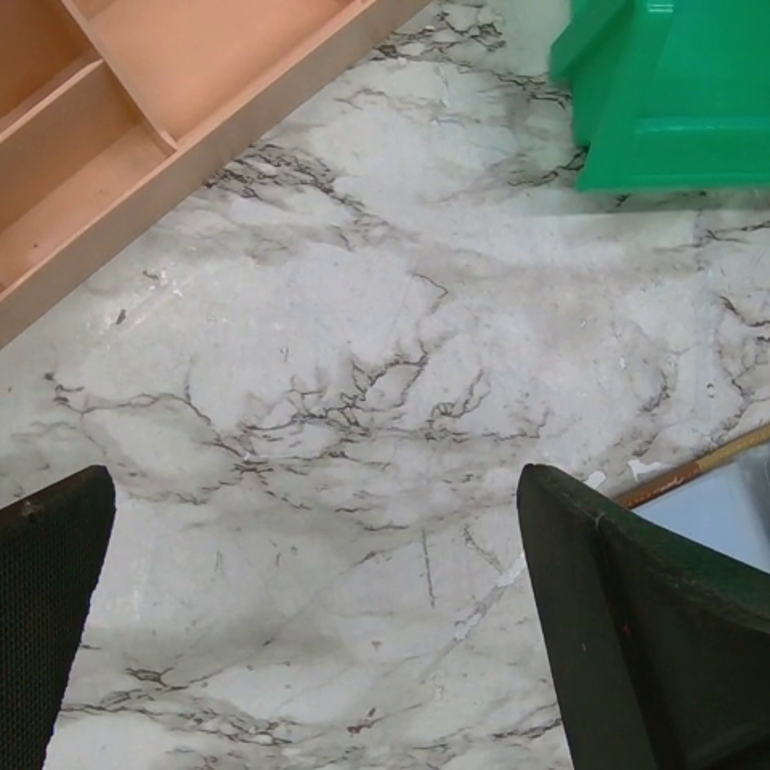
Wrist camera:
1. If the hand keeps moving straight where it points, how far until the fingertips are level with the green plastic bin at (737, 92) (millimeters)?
196
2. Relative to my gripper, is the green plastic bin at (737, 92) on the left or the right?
right
